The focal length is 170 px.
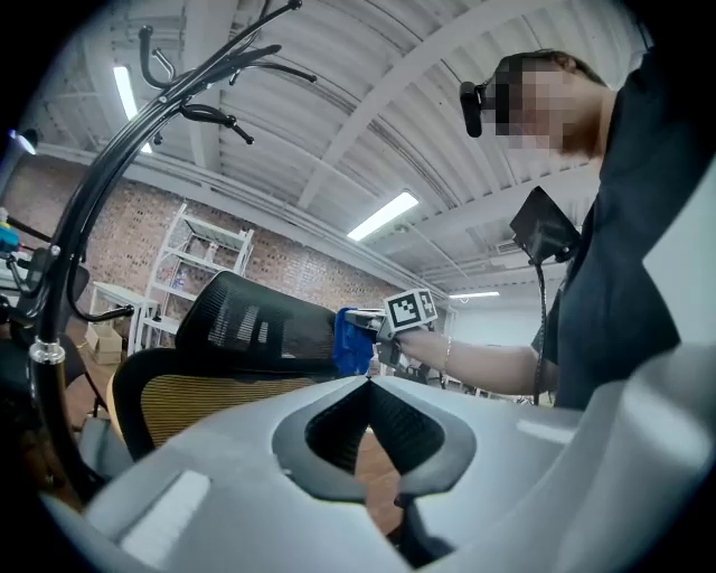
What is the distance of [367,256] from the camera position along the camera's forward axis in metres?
3.13

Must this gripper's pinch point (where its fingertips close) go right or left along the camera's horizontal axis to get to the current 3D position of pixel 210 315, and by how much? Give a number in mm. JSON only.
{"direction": "left", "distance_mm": 223}

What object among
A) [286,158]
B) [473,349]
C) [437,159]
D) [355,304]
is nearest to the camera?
[473,349]

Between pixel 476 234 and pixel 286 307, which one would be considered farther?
pixel 476 234

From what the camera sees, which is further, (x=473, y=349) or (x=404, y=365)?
(x=404, y=365)

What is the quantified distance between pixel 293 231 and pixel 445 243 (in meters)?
2.68

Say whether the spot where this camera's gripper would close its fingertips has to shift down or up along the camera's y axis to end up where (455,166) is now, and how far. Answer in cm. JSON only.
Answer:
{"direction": "up", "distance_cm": 142.9}

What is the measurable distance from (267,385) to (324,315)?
19.8 cm

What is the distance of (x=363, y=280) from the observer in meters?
3.50

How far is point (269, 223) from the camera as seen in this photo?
98.41 inches

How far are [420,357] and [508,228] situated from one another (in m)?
2.93

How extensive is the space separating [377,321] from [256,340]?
0.23 meters

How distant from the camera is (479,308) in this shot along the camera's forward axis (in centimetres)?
407.6

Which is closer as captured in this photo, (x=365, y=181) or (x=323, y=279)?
(x=365, y=181)

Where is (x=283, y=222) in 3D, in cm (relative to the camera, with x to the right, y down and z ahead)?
(-135.4, -118.2, 263.5)

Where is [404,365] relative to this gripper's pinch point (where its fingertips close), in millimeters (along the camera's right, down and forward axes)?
(80, 103, 225)

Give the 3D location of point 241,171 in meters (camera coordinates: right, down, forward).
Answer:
(-1.930, -1.898, 2.020)

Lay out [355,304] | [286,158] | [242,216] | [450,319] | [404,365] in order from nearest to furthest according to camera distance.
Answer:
[404,365], [286,158], [242,216], [355,304], [450,319]

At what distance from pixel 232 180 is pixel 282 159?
0.81 meters

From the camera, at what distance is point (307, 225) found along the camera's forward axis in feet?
8.51

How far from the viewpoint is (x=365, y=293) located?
11.469ft

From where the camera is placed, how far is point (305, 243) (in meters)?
2.84

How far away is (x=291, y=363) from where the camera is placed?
0.31 metres

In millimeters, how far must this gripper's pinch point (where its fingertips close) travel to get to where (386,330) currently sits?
211

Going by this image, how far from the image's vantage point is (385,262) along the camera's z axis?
3.30m

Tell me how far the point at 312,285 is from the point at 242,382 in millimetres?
2769

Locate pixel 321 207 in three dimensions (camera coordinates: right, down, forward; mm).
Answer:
(-665, -1357, 2549)
